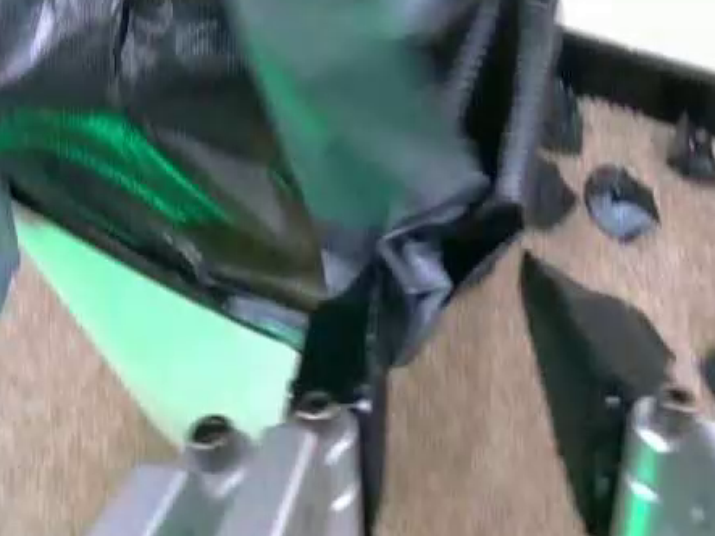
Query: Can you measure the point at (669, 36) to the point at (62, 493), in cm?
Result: A straight line from the point at (669, 36) to the point at (62, 493) would be 55cm long.
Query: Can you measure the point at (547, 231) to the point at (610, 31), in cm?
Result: A straight line from the point at (547, 231) to the point at (610, 31) would be 16cm long.
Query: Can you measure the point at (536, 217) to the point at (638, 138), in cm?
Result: A straight line from the point at (536, 217) to the point at (638, 138) would be 14cm long.
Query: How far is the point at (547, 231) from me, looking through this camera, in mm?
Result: From the lens, the point at (547, 231) is about 442mm away.
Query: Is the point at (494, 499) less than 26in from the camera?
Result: Yes.
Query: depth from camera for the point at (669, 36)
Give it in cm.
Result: The point at (669, 36) sits 46cm from the camera.
